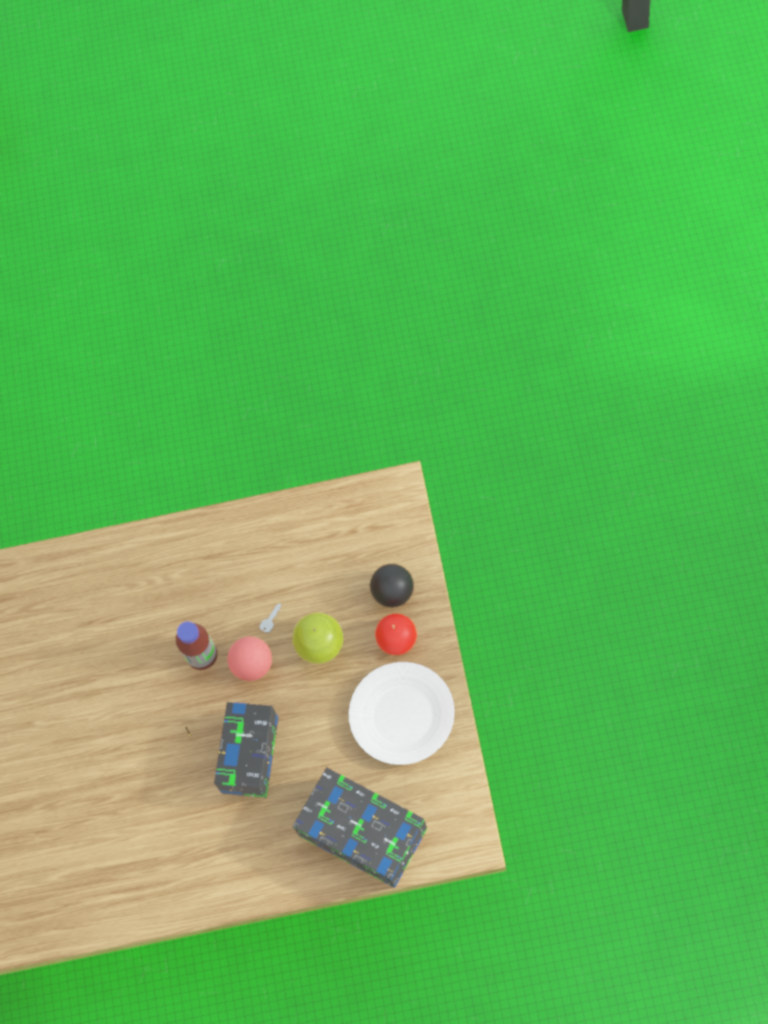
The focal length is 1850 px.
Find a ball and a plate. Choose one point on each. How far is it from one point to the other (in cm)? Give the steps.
Ball: pixel (249, 658), depth ≈ 275.7 cm
Plate: pixel (401, 713), depth ≈ 276.4 cm
Gap in the image plane ≈ 24.1 cm
Depth gap = 276.4 - 275.7 = 0.7 cm
Straight-line distance = sqrt(gap in the image plane^2 + depth gap^2) = sqrt(24.1^2 + 0.7^2) = 24.1 cm
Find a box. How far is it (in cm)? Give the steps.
Location: (246, 749)
Edge pixels: (239, 794), (253, 704)
Span in pixels = sqrt((253 - 239)^2 + (794 - 704)^2) = 91 px
Physical span ≈ 13.2 cm
Distance = focal length * physical span / span in pixels = 1850 * 13.2 / 91 = 268.4 cm
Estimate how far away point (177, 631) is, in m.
2.73
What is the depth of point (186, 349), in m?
3.80
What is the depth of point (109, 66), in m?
4.09
